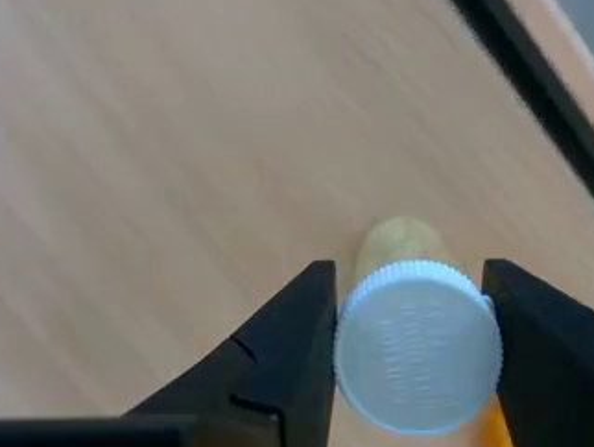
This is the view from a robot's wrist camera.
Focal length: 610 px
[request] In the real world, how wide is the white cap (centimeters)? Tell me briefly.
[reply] My estimate is 2.5 centimeters.
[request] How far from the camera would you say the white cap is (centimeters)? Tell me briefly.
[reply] Approximately 8.9 centimeters.
